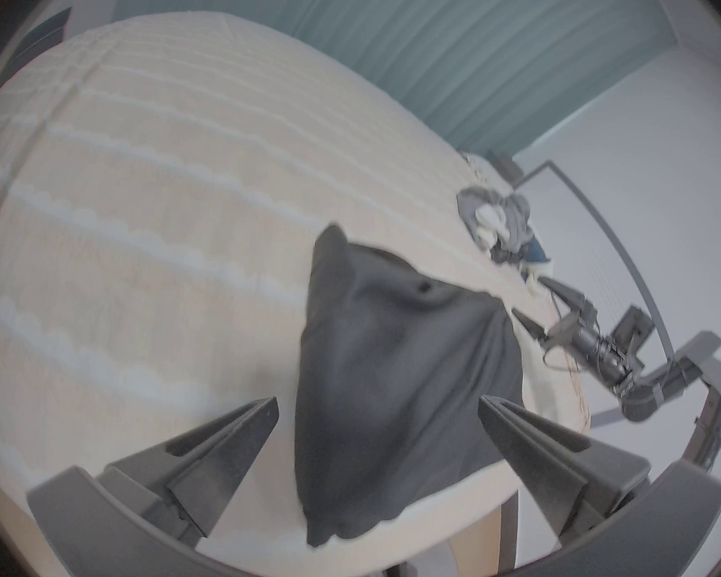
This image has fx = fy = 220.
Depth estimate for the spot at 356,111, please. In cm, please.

about 42.5 cm

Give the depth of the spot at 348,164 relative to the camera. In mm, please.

about 276 mm

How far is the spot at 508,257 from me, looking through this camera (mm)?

about 460 mm

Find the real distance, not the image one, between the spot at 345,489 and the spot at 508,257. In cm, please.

about 55.4 cm

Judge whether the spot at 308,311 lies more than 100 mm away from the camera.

yep

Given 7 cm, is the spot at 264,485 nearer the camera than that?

nope

